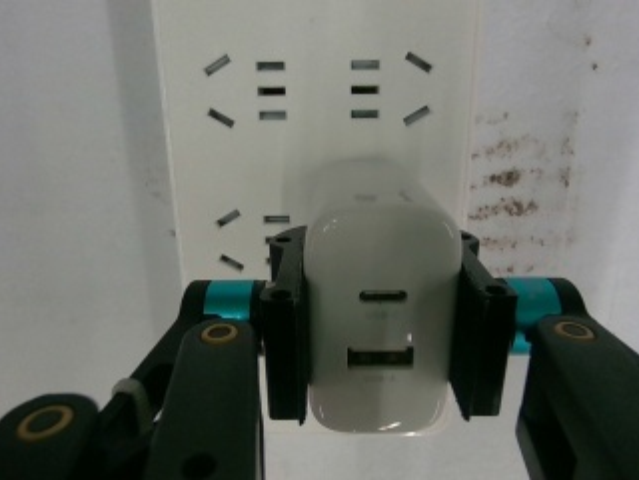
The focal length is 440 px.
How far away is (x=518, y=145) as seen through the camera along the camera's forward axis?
0.484 ft

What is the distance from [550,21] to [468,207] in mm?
64

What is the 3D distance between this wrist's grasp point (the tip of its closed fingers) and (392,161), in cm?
3.2

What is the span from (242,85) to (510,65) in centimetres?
8.8

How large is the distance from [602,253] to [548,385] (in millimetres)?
117

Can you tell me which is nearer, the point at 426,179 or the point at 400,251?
the point at 400,251

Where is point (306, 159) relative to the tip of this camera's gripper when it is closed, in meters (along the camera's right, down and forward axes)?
(-0.014, -0.029, 0.010)

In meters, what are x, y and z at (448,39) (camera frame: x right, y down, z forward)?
(0.034, -0.053, 0.113)

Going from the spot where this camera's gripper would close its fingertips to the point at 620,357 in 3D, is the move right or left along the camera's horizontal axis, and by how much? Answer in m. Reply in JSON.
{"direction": "right", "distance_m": 0.035}

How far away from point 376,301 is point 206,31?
0.083m

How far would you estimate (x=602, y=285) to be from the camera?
0.529 feet

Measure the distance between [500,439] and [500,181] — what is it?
0.109 meters

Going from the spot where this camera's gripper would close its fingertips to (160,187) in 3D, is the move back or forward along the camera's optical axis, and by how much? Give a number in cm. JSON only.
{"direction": "forward", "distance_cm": 4.2}

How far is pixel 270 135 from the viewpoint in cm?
12.1

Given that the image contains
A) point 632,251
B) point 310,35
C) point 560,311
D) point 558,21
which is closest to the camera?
point 560,311

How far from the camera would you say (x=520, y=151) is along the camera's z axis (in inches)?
5.83

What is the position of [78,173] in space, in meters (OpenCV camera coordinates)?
(-0.085, -0.024, 0.154)

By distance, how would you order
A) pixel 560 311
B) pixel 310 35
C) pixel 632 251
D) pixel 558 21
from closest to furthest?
pixel 560 311
pixel 310 35
pixel 558 21
pixel 632 251

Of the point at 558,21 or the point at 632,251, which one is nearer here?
the point at 558,21

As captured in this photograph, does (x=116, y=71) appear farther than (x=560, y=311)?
Yes

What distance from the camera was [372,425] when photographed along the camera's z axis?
9.2cm

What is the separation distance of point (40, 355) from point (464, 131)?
0.179 m

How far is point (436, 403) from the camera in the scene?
91 millimetres

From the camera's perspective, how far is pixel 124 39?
5.55 inches

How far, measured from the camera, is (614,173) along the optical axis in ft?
0.491

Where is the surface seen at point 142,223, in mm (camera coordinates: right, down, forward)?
(-64, -6, 158)

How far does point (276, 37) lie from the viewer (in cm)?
11.4
